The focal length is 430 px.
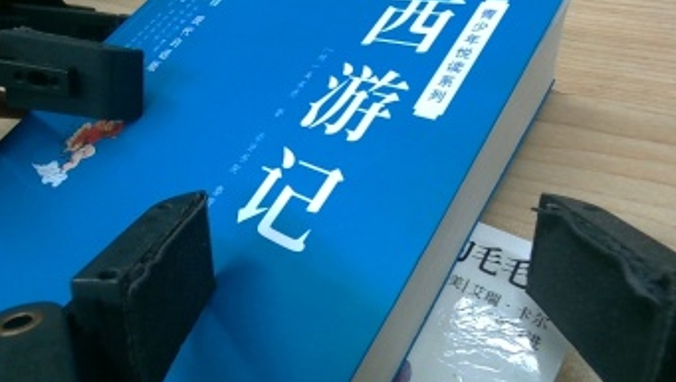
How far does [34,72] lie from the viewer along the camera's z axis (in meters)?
0.13

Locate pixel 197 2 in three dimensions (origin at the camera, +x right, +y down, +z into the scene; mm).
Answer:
(-58, -78, 176)

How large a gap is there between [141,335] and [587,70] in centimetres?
16.3

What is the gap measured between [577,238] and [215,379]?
7.0 cm

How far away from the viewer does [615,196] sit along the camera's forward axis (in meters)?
0.13

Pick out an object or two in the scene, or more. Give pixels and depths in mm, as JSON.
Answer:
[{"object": "glossy sheet", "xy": [480, 347], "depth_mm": 107}]

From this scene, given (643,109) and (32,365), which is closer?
(32,365)

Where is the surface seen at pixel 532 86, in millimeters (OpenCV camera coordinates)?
(56, -30, 123)

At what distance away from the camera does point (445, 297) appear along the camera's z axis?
0.12m

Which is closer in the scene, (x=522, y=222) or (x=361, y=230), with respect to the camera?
(x=361, y=230)

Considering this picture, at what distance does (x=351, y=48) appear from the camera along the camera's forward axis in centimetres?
12.7

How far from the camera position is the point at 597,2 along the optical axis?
0.556 ft

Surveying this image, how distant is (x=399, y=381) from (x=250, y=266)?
5.1cm

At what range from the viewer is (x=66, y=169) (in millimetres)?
130

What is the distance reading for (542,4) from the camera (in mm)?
115

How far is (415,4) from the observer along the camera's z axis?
131mm

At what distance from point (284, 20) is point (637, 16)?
13.1 cm

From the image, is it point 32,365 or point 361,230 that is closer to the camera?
point 32,365
